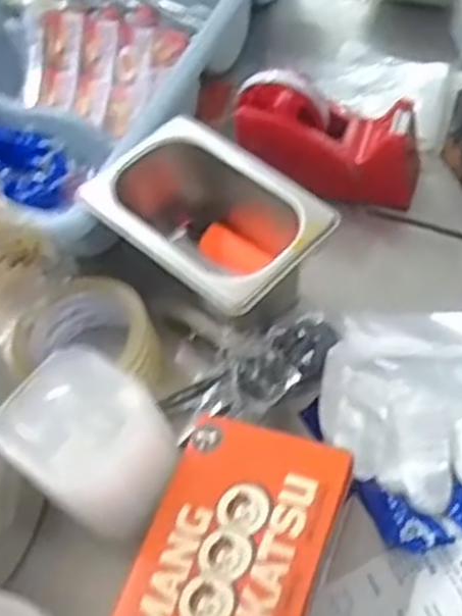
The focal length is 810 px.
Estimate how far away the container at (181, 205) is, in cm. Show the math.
Edge pixels: (103, 169), (296, 302)
True size ≈ 18.4 cm
Size in the image = √((296 − 103)² + (302 − 169)²) = 234 px
Depth = focal length × true size ÷ size in the image = 810 × 18.4 ÷ 234 = 63.7 cm
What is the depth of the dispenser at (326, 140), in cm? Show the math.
Edge pixels: (232, 116), (419, 162)
True size ≈ 16.7 cm
Size in the image = √((419 − 232)² + (162 − 116)²) = 193 px
Depth = focal length × true size ÷ size in the image = 810 × 16.7 ÷ 193 = 70.1 cm
